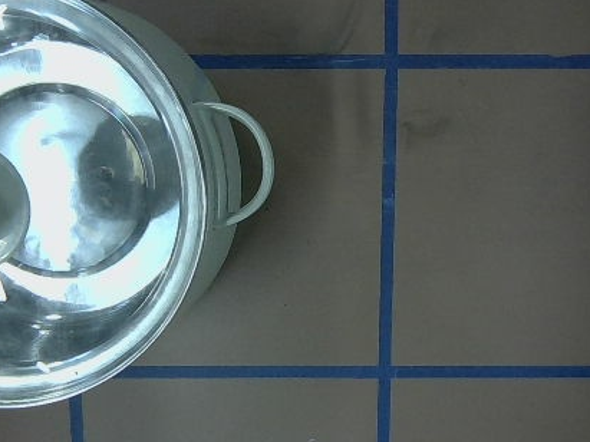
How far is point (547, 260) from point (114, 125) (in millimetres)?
328

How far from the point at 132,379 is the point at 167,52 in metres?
0.27

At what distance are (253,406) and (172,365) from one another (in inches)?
2.82

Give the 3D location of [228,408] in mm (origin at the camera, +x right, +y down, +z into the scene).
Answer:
(-52, 149, 533)

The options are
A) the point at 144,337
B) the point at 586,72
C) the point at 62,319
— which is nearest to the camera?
the point at 144,337

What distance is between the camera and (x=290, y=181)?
0.50m

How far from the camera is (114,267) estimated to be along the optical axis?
1.429 feet

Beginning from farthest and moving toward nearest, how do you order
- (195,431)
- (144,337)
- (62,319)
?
(195,431), (62,319), (144,337)

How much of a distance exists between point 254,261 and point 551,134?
24.4 cm

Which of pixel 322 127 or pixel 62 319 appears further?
pixel 322 127

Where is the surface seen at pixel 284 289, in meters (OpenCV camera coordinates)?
(-0.008, 0.053, 0.514)

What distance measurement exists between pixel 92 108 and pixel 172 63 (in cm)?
6.3

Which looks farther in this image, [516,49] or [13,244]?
[516,49]

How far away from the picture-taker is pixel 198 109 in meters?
0.38

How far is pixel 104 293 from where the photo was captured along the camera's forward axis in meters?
0.43

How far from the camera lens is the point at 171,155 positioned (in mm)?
376

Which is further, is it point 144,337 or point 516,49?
point 516,49

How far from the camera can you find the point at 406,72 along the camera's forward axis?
0.48 metres

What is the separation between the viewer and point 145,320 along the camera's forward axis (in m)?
0.39

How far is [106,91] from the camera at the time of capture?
41.0 centimetres

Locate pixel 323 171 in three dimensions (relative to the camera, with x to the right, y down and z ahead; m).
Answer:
(0.022, -0.037, 0.498)

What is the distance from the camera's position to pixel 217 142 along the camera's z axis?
397mm

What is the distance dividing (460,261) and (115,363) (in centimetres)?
26.1
